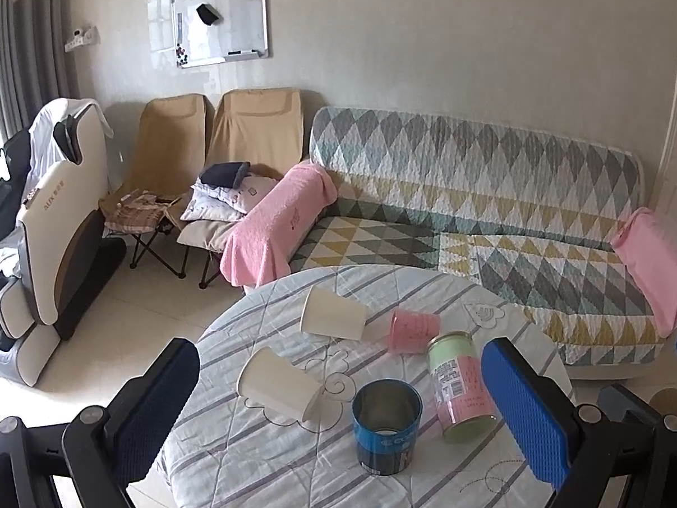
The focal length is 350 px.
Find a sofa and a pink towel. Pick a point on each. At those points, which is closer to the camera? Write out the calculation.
Sofa: at (475, 187), depth ≈ 135.1 cm
Pink towel: at (273, 220), depth ≈ 110.1 cm
Compare the depths: 110.1 < 135.1
Closer: pink towel
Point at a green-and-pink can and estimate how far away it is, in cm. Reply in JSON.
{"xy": [458, 389], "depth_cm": 35.1}
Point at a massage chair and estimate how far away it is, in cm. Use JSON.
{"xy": [49, 232], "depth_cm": 114.5}
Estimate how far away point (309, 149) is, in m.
1.497
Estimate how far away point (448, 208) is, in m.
1.401
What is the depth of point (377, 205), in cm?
148.0
